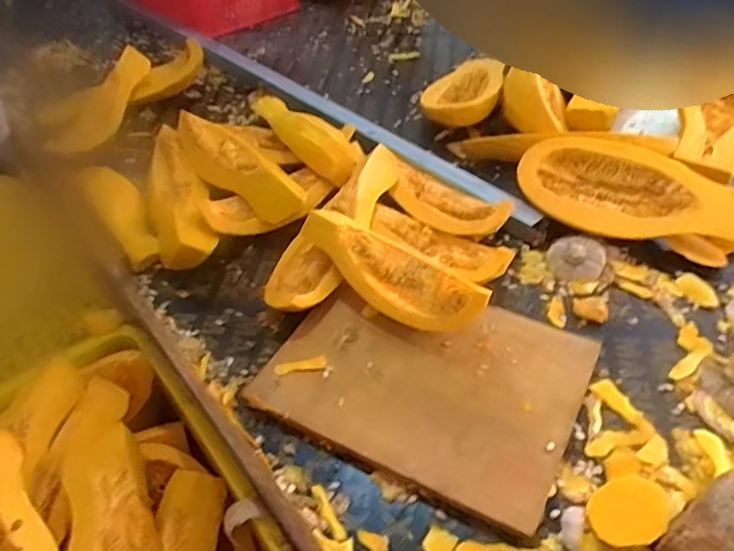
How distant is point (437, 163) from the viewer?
1.026m

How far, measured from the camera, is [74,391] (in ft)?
2.549

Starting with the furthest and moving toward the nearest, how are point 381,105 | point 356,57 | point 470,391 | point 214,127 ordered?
point 356,57 > point 381,105 > point 214,127 > point 470,391

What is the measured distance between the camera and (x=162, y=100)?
1318 mm

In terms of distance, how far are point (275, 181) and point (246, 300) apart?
203mm

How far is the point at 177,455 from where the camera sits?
790 millimetres

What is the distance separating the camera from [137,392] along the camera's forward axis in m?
0.855

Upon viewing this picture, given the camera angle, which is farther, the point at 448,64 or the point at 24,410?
the point at 448,64

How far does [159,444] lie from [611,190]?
2.514 ft

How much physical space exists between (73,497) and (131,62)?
891 mm

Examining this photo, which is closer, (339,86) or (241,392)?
(241,392)

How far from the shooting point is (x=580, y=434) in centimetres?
68.3

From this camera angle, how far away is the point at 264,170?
963mm

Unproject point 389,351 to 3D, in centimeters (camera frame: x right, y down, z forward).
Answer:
(3.0, 10.0, 76.7)

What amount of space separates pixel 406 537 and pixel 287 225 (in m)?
0.502

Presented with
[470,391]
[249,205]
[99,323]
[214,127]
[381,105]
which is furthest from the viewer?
[381,105]

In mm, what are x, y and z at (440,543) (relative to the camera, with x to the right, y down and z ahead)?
(77, 280, 610)

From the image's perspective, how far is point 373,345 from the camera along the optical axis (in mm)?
776

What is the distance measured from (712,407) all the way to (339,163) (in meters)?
0.680

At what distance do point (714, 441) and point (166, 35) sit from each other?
5.026 feet

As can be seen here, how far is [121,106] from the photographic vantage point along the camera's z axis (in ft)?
3.992

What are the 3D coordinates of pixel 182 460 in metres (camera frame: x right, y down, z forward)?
(-0.242, 0.243, 0.783)

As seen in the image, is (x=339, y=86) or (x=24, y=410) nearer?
(x=24, y=410)
